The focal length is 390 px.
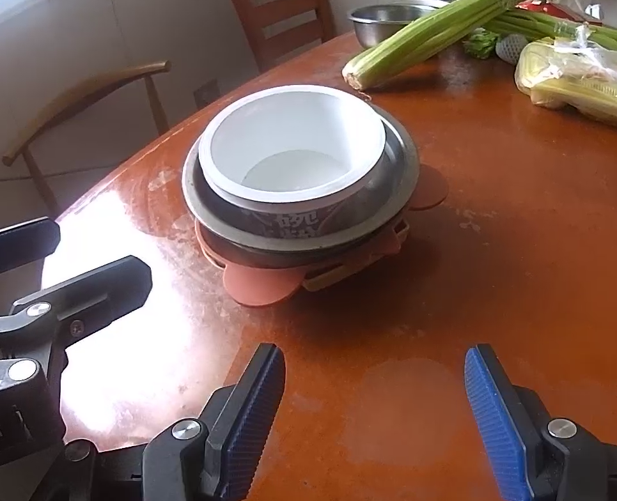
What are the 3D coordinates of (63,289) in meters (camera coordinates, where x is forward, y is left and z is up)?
(0.103, 0.075, -0.012)

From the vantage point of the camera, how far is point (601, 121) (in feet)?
1.158

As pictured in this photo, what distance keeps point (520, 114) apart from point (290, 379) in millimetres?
376

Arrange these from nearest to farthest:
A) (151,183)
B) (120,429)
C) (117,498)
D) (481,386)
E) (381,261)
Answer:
1. (117,498)
2. (481,386)
3. (120,429)
4. (381,261)
5. (151,183)

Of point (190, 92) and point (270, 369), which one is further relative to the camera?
point (190, 92)

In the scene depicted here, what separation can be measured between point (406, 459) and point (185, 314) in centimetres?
16.1

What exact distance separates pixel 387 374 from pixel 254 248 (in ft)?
0.312

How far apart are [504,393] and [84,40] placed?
1162 millimetres

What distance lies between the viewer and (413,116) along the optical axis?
393mm

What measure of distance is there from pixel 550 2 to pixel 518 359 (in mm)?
650

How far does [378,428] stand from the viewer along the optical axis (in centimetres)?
17.7

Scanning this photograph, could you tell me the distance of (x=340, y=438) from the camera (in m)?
0.176

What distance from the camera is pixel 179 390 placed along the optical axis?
20.9 cm

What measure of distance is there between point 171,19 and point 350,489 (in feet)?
4.230

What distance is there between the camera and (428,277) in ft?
0.782

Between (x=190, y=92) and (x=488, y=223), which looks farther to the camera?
(x=190, y=92)

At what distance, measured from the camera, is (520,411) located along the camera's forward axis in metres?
0.076

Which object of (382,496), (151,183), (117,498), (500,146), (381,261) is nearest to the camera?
(117,498)

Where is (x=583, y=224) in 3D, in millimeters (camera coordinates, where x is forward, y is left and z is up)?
(247, -208, 20)

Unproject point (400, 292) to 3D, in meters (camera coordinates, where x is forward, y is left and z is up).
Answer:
(0.234, -0.055, -0.026)

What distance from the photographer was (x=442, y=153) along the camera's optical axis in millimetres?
335

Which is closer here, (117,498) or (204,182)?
(117,498)

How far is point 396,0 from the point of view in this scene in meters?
1.087
